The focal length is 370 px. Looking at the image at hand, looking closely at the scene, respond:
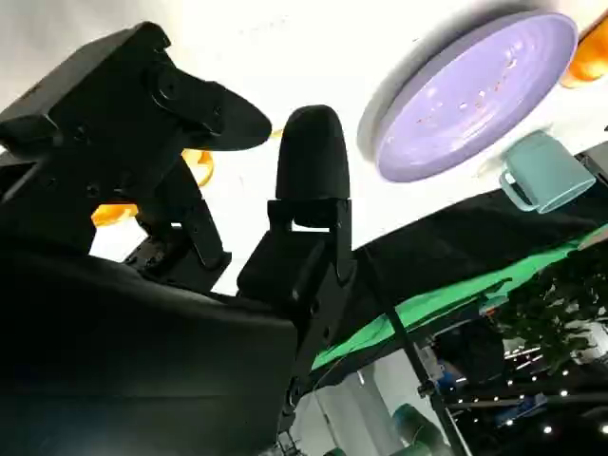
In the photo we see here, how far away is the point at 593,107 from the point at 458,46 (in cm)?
38.6

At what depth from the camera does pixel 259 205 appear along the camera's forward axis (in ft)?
1.215

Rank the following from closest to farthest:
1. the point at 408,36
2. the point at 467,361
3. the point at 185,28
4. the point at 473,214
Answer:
the point at 185,28, the point at 408,36, the point at 473,214, the point at 467,361

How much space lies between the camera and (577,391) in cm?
471.3

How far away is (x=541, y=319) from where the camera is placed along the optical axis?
3.348 metres

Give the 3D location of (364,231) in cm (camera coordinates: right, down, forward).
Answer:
(8.9, 0.0, 55.3)

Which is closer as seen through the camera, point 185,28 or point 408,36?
point 185,28

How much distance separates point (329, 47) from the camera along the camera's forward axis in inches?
9.51

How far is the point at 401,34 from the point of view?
0.258 m

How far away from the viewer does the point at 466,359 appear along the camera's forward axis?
9.171 feet

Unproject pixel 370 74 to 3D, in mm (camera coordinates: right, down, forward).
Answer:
(50, -118, 279)

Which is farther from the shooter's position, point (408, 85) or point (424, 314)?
point (424, 314)

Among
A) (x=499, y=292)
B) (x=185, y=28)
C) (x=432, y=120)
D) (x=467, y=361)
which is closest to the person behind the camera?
(x=185, y=28)

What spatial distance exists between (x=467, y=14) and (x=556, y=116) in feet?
1.010

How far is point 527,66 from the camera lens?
0.343 m

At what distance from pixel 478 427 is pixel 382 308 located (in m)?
5.447

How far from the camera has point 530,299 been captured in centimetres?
340.7

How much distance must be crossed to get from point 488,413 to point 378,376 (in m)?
4.717

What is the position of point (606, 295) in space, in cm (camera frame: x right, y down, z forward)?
(260.5, 55.6, 317.3)

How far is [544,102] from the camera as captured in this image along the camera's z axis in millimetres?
439

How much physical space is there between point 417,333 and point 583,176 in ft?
2.804

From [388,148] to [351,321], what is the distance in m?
0.544
